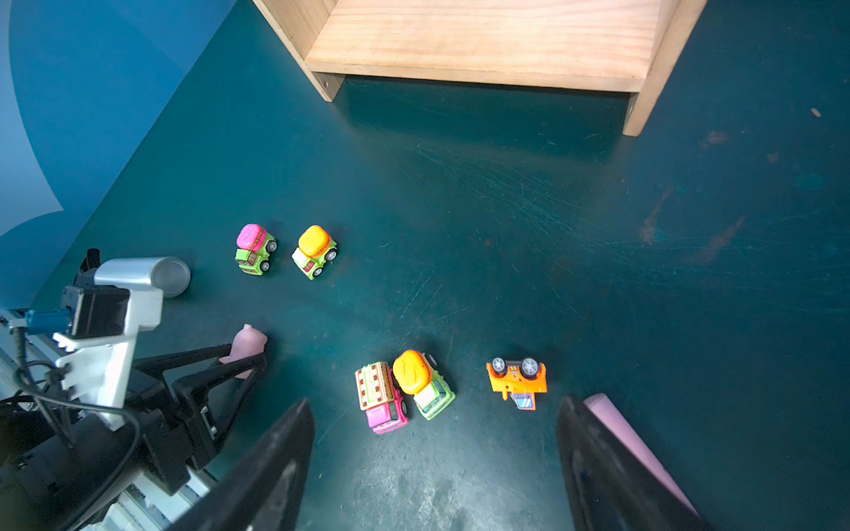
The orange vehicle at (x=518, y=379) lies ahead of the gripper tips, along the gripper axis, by 9.4 centimetres.
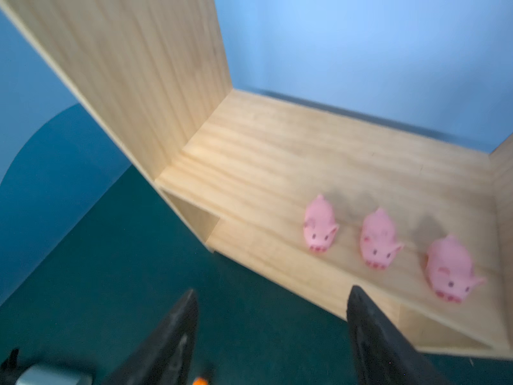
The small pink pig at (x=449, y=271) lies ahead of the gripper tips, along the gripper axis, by 5.9 centimetres.
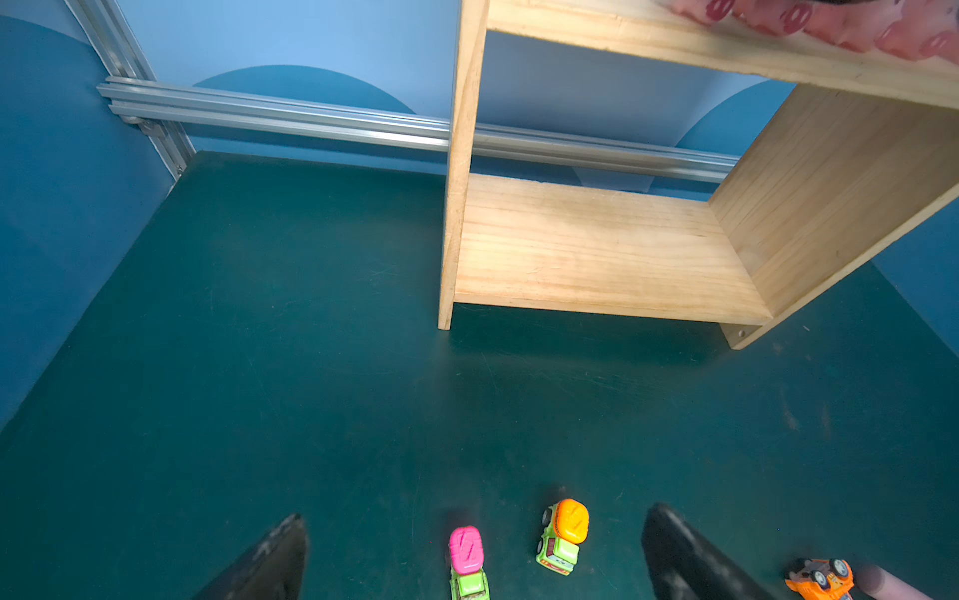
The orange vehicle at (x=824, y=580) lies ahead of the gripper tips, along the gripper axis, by 10.5 centimetres.
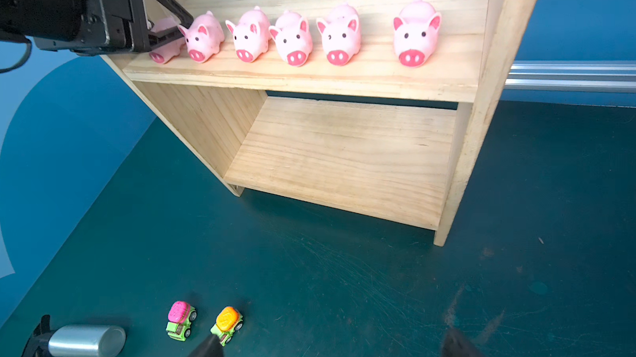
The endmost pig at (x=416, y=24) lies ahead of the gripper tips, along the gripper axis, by 15.1 centimetres.
